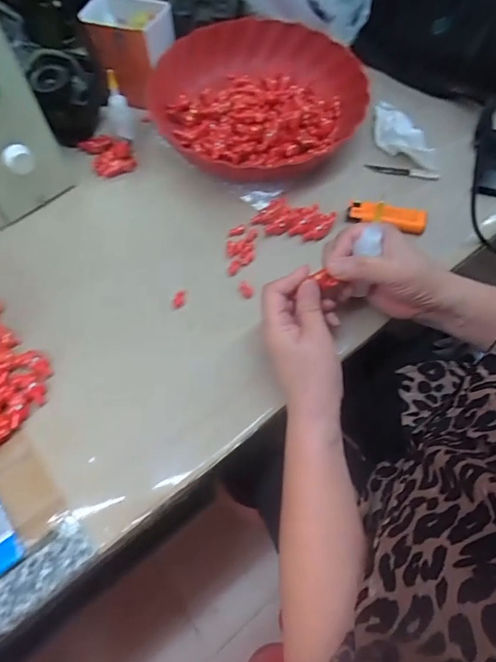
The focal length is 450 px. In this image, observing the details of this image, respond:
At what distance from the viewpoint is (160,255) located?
49.8 cm

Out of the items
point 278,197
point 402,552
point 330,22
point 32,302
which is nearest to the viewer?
point 402,552

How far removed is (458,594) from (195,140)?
479mm

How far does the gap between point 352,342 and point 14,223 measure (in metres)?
0.382

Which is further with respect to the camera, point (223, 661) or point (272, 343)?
point (223, 661)

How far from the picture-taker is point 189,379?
0.419 m

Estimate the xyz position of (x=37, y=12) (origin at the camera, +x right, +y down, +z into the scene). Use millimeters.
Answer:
(-268, -405, 574)

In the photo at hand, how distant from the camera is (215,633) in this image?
905 mm

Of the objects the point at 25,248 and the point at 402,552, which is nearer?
the point at 402,552

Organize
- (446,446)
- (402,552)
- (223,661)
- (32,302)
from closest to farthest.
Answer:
(402,552)
(446,446)
(32,302)
(223,661)

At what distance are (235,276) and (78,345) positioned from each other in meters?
0.170

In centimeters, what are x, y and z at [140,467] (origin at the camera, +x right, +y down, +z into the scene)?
(-9.2, 11.7, 38.7)

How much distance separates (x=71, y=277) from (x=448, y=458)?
39.9 cm

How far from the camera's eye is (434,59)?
56.7 cm

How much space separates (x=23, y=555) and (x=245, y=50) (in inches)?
23.84

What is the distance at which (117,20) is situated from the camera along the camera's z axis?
0.559 metres

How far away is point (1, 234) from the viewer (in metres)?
0.486

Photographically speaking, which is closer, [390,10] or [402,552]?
[402,552]

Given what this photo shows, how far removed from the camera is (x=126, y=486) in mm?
380

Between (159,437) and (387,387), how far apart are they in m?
0.277

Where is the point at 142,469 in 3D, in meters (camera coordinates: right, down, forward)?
(-0.090, 0.118, 0.387)

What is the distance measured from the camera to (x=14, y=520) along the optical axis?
1.161 feet

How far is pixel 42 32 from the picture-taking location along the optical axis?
602 mm
